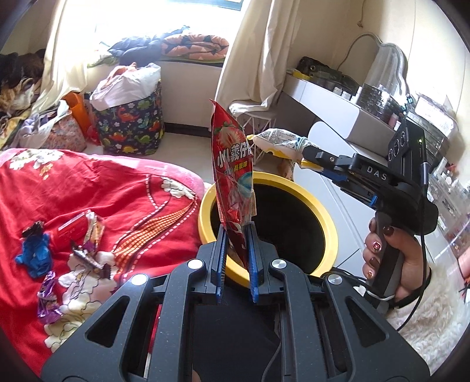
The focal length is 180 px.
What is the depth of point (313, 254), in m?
0.33
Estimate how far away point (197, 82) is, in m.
1.23
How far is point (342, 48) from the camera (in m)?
0.96
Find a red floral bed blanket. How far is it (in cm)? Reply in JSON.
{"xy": [147, 202], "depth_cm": 29.5}
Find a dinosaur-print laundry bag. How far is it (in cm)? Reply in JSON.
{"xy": [132, 127], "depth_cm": 99.6}
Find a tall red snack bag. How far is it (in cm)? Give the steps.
Position in the image: (232, 157)
Edges: (215, 184), (252, 182)
Size in pixels = √((252 − 215)² + (184 − 182)²) = 37 px
True size ≈ 2.3 cm
Depth = focal length × true size / size in pixels = 180 × 2.3 / 37 = 11.2 cm
